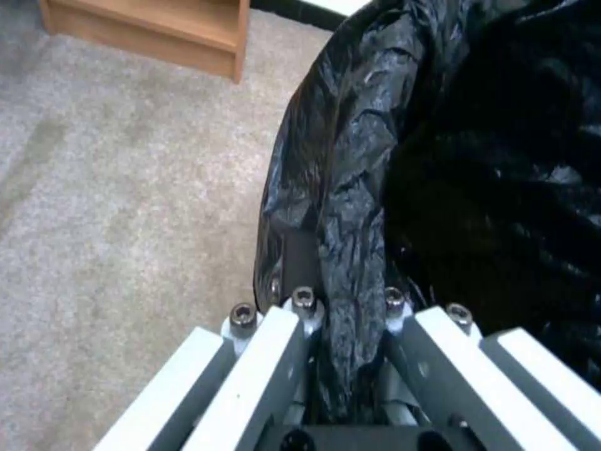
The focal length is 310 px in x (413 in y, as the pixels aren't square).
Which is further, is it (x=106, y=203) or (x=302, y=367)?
(x=106, y=203)

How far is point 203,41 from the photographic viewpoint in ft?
2.10

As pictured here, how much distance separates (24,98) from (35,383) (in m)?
0.38

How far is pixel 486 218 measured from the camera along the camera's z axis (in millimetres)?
212

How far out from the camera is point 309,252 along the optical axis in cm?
11.2

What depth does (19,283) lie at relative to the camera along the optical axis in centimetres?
37.5

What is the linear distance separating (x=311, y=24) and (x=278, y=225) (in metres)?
0.92

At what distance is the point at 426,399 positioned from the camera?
3.24 inches

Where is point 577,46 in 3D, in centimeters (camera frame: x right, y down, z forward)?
(14.4, -7.1, 16.2)

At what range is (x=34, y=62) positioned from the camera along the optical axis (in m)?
0.56

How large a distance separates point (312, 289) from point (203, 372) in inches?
1.53

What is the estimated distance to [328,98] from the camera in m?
0.13

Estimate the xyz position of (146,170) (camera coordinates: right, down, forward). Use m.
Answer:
(-0.258, -0.069, 0.508)

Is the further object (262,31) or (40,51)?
(262,31)

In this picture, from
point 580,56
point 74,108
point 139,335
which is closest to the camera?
point 580,56

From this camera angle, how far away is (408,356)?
0.09 m

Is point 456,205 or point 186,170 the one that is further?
point 186,170

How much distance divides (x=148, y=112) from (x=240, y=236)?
268 millimetres

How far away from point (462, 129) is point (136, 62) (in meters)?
0.66

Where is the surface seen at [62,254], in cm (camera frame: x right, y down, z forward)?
(-31.8, 2.8, 40.5)

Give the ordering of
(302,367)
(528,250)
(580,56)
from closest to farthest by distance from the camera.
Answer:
(302,367) < (580,56) < (528,250)

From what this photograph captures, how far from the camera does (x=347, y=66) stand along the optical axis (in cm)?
12.5

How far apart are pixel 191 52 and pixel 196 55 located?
0.01m
